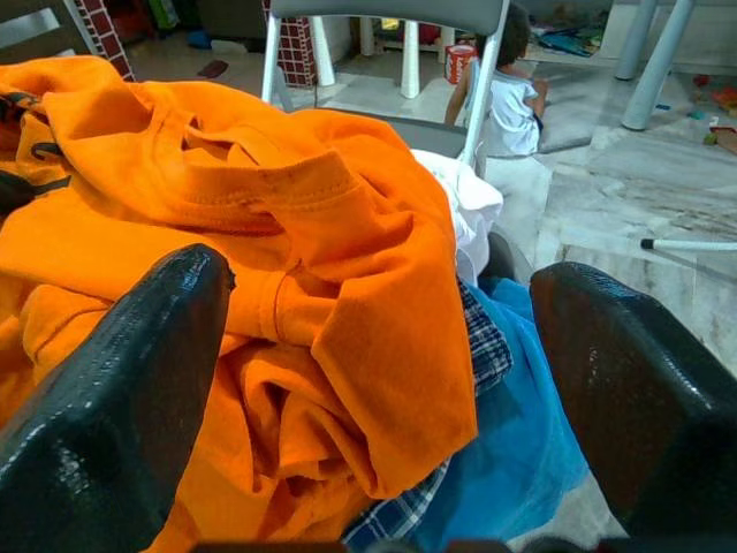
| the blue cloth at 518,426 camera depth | 8.9in |
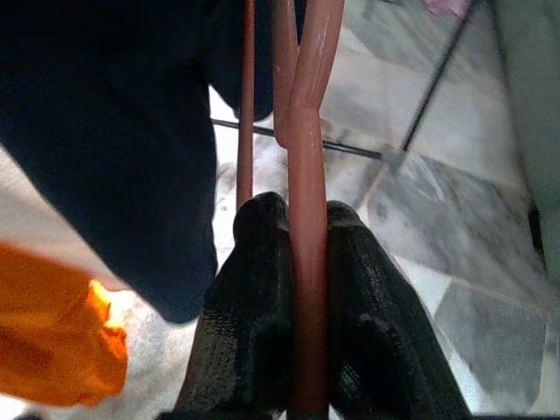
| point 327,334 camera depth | 2.6in |
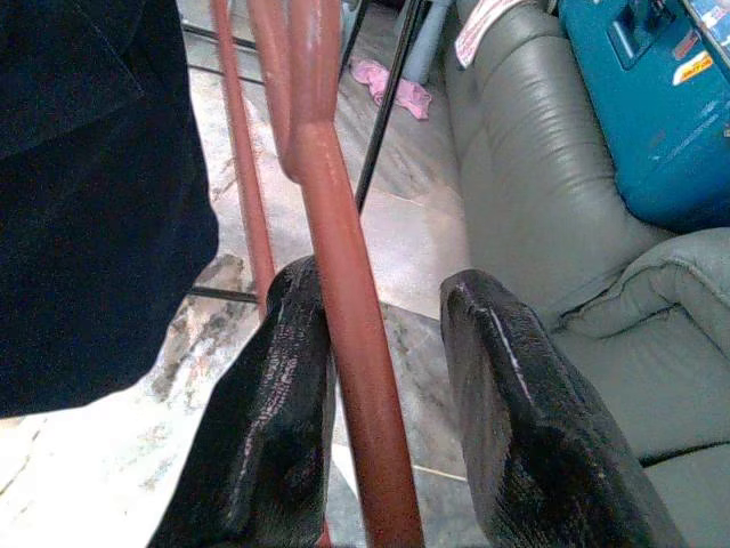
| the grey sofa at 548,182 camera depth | 28.9in |
